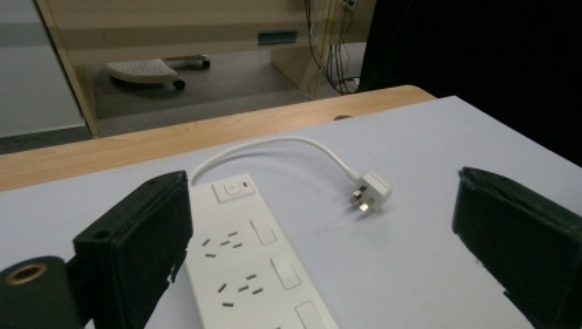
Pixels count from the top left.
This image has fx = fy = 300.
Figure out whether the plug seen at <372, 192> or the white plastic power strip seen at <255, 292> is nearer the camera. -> The white plastic power strip is nearer the lens.
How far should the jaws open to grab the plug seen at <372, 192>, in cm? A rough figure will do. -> roughly 4 cm
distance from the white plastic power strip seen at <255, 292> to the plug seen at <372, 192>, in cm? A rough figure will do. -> The distance is about 16 cm.
